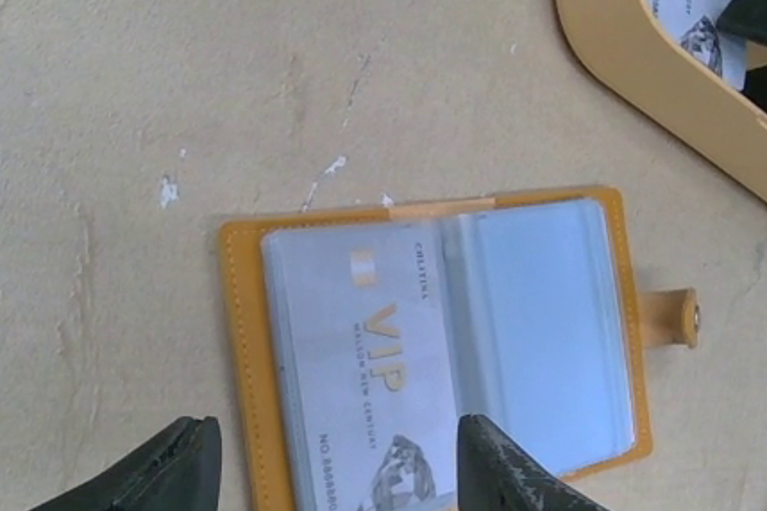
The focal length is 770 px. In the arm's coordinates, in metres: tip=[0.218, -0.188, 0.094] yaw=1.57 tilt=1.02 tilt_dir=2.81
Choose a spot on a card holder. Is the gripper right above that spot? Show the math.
Card holder: pixel (546, 333)
Where the gripper would land: (211, 417)
Error right in the picture ≈ 0.113 m
Error up in the picture ≈ 0.029 m
Picture right, in the arm's axes = (cos(yaw), sin(yaw)) = (cos(1.57), sin(1.57)) = (0.001, 1.000)
Picture up, in the arm's axes = (-sin(yaw), cos(yaw)) = (-1.000, 0.001)
Move = error right · picture right + error up · picture up = 0.113 · (0.001, 1.000) + 0.029 · (-1.000, 0.001) = (-0.029, 0.113) m
Goal = tip + move = (0.218, -0.188) + (-0.029, 0.113) = (0.189, -0.075) m
Distance to move = √((-0.029)² + 0.113²) = 0.117 m
Lined up (within 0.02 m)? 0.117 ≥ 0.02, so no
